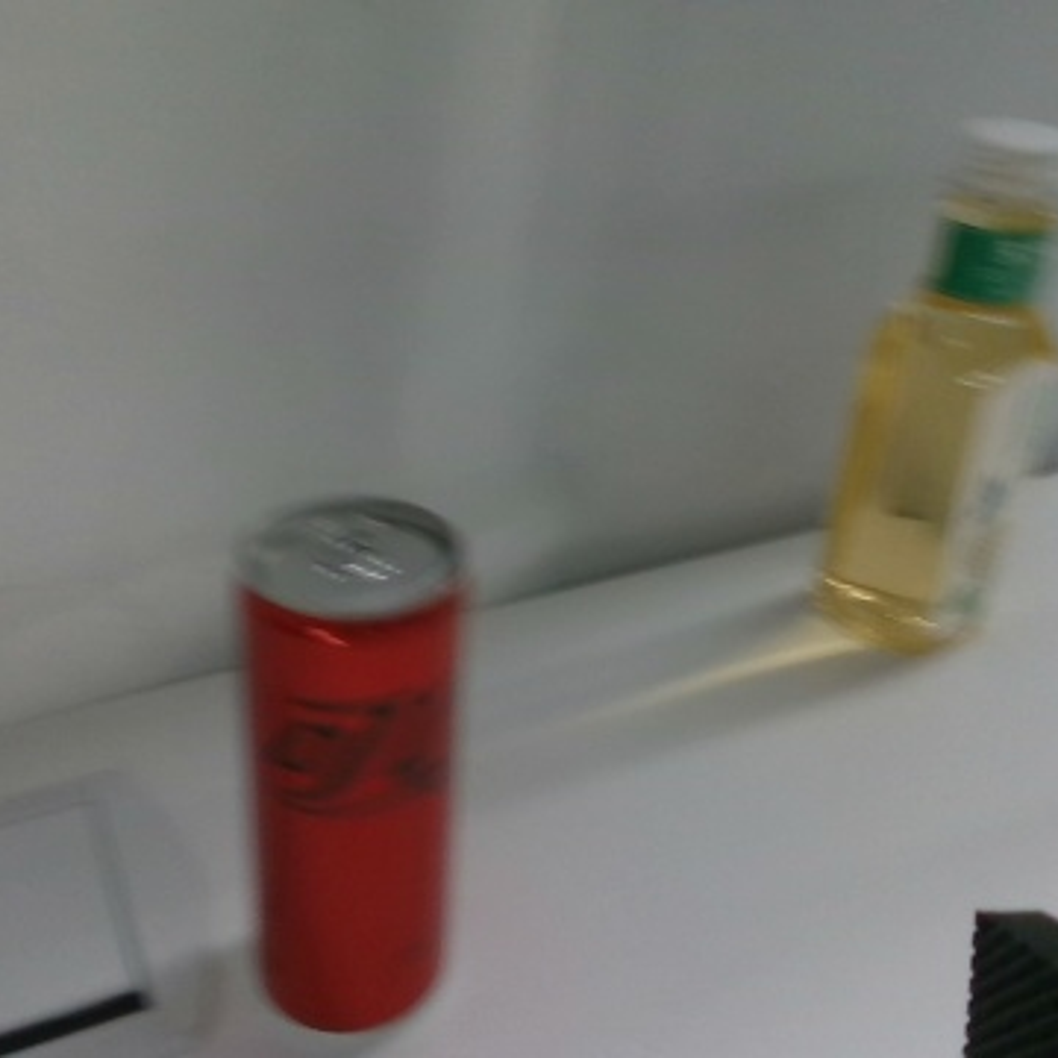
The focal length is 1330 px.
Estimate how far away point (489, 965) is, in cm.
41.0
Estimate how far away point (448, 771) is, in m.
0.34
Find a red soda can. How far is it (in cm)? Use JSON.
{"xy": [354, 589], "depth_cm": 30.1}
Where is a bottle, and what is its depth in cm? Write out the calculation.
Location: (959, 368)
Opposite edges: (873, 643), (1040, 125)
Apparent size = sqrt((1040 - 873)^2 + (643 - 125)^2) = 544 px
True size: about 19.7 cm
Depth = focal length * true size / apparent size = 1330 * 19.7 / 544 = 48.2 cm
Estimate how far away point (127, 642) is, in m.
0.48
